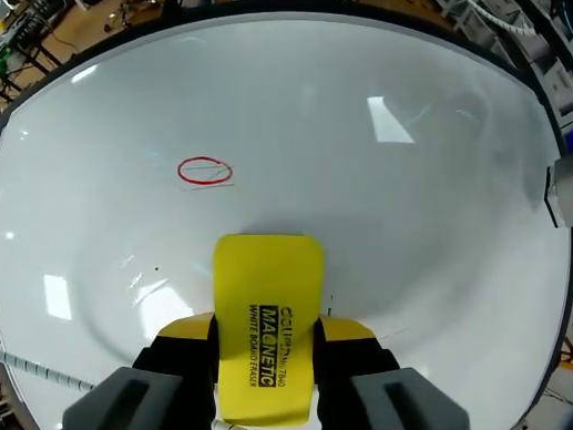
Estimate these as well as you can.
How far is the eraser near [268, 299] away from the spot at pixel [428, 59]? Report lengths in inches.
About 9.3 inches apart.
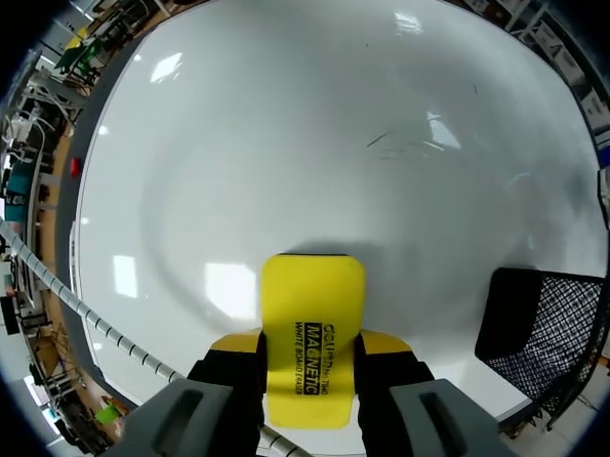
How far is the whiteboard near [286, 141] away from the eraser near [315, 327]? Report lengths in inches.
About 4.4 inches apart.
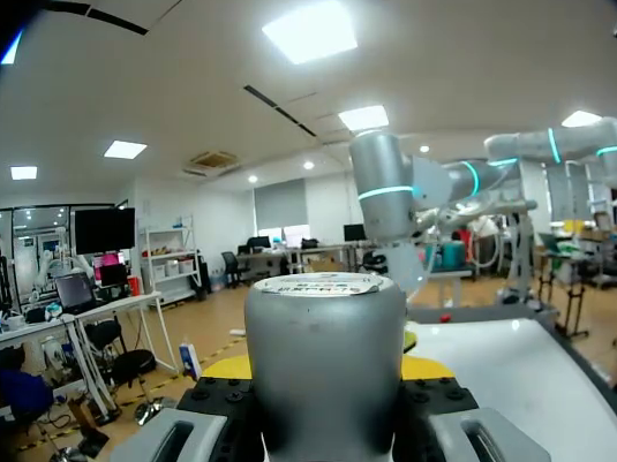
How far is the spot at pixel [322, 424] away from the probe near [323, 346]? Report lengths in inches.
About 1.1 inches apart.
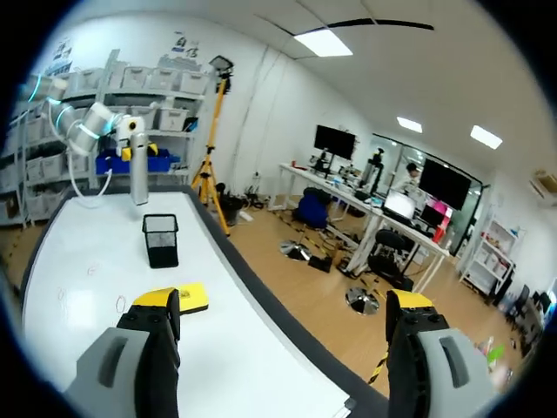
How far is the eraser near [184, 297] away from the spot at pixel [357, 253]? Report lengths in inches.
About 70.7 inches apart.
